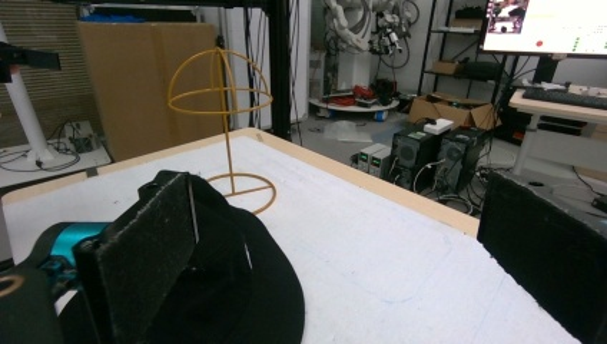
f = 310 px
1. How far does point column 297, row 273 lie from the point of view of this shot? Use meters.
0.405 meters.
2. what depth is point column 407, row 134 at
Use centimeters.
172.8 centimeters.
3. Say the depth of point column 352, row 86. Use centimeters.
324.1 centimeters.
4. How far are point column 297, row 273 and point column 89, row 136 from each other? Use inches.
88.2 inches.
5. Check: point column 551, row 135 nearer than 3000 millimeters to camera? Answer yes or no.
Yes.
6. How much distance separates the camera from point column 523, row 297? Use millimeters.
373 millimeters.
